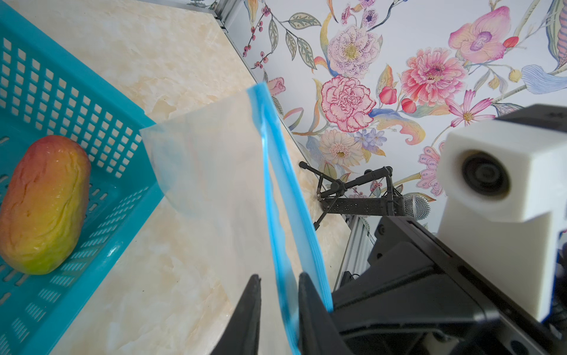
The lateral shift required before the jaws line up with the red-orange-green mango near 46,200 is 20.2 cm to the left.
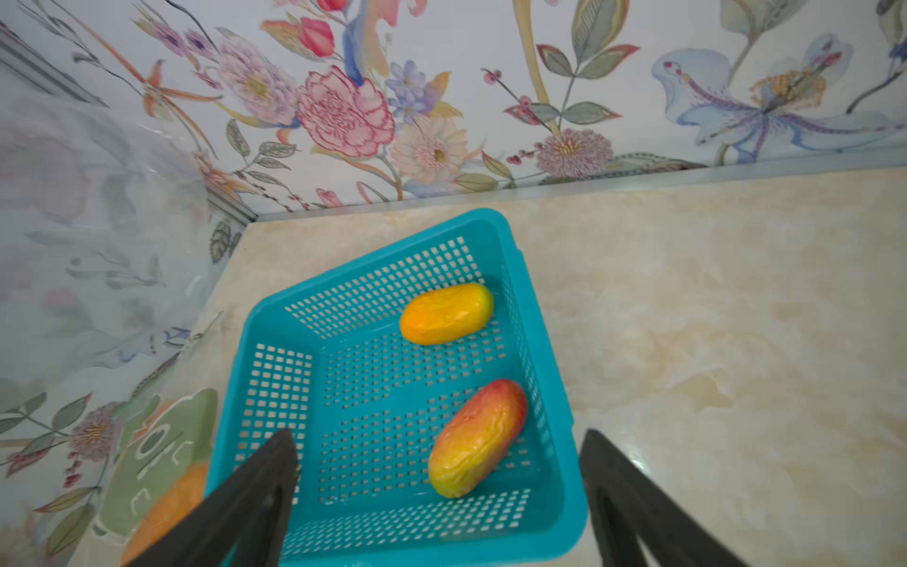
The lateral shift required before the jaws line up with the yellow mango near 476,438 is 2.8 cm to the right.
